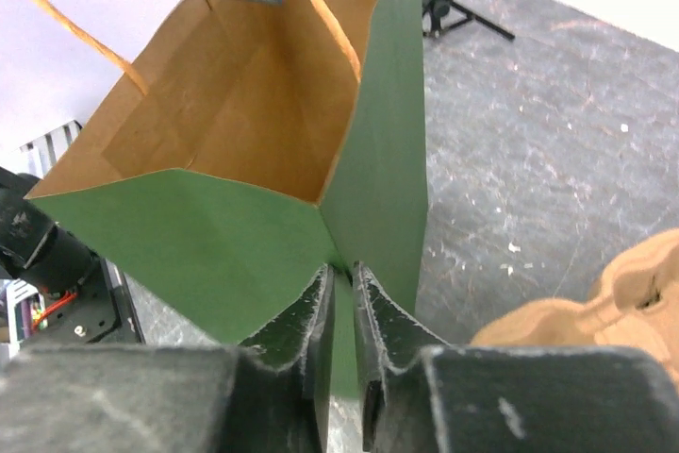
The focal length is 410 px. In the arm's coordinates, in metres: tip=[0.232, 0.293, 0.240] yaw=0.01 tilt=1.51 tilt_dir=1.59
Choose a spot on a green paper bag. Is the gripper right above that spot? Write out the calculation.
Green paper bag: at (245, 108)
Spot straight below the gripper: (343, 273)
Offset right in the image ≈ -0.070 m
Offset up in the image ≈ 0.141 m
Image right, in the arm's axes = (cos(yaw), sin(yaw)) = (cos(0.01), sin(0.01)) = (1.000, 0.010)
Image up, in the arm's axes = (-sin(yaw), cos(yaw)) = (-0.010, 1.000)
Move = offset right · image right + offset up · image up = -0.070 · (1.000, 0.010) + 0.141 · (-0.010, 1.000) = (-0.071, 0.140) m
New position = tip + move = (0.232, 0.293) + (-0.071, 0.140) = (0.161, 0.433) m
Length of the move = √((-0.071)² + 0.140²) = 0.157 m
Lined up (within 0.02 m)? 0.157 ≥ 0.02, so no
